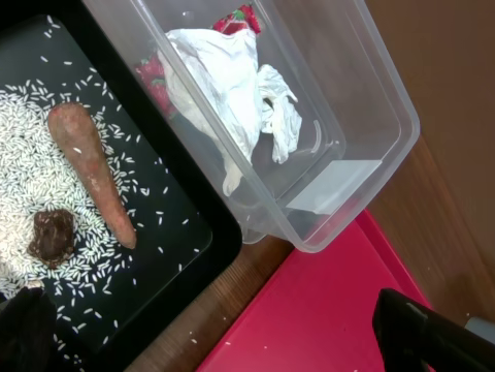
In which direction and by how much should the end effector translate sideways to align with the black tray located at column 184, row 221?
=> Left by 2.8cm.
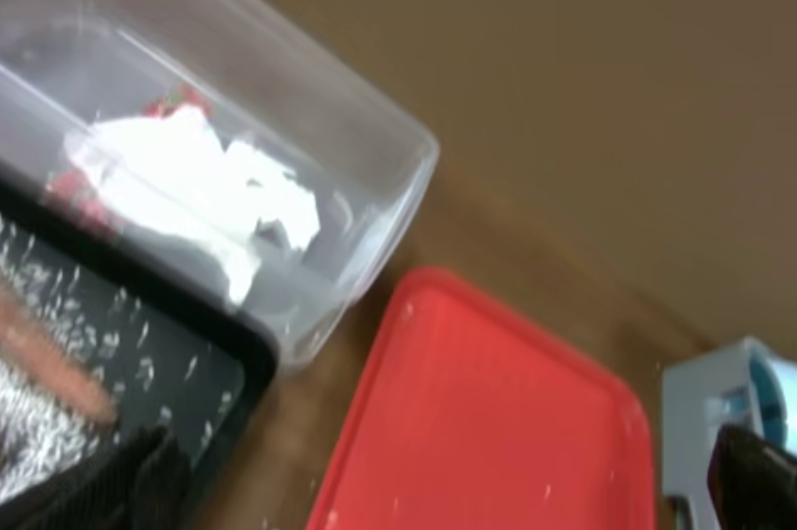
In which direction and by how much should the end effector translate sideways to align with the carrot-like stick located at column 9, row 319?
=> Left by 22.4cm.
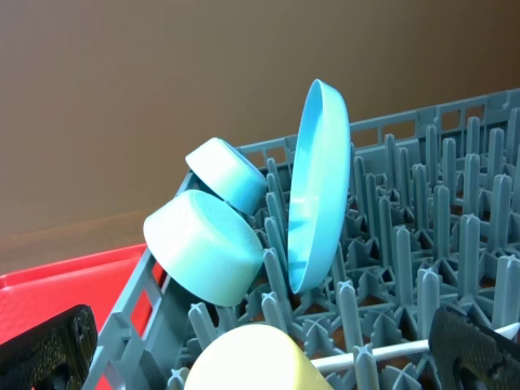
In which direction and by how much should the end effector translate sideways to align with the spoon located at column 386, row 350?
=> Right by 8.4cm.
